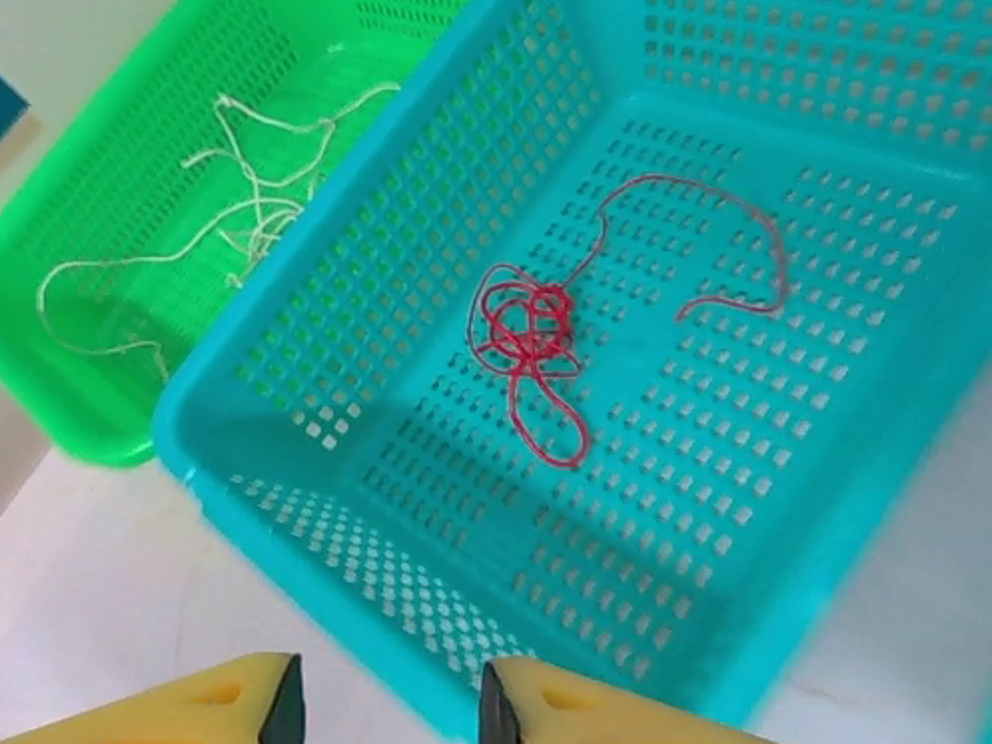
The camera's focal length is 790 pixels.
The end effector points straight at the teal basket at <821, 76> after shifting 19.9 cm to the right and 4.9 cm up.
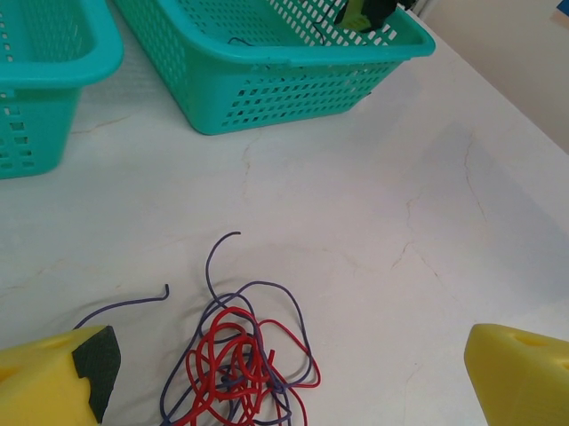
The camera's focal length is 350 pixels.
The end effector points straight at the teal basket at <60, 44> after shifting 14.7 cm to the left and 7.3 cm up.
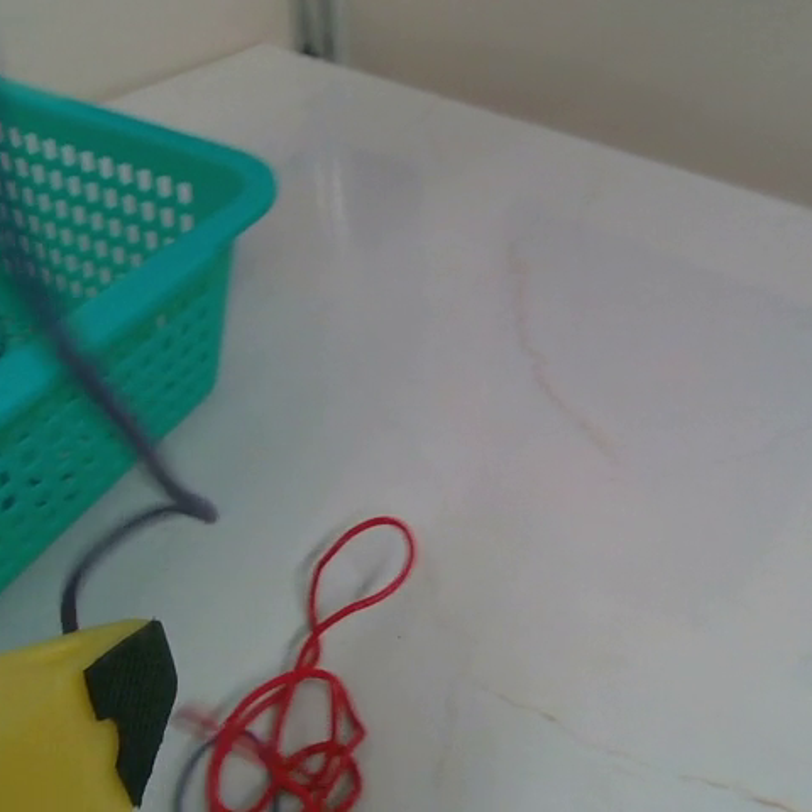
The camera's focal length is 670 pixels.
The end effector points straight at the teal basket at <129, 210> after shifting 16.6 cm to the left and 2.2 cm up.
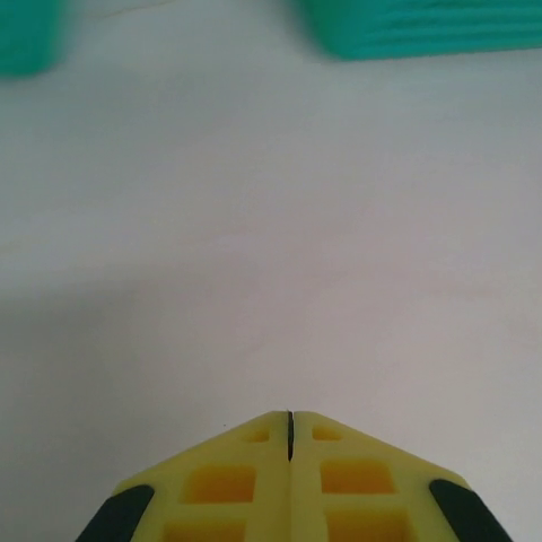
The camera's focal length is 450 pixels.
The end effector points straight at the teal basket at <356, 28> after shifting 3.0 cm to the right and 8.4 cm up.
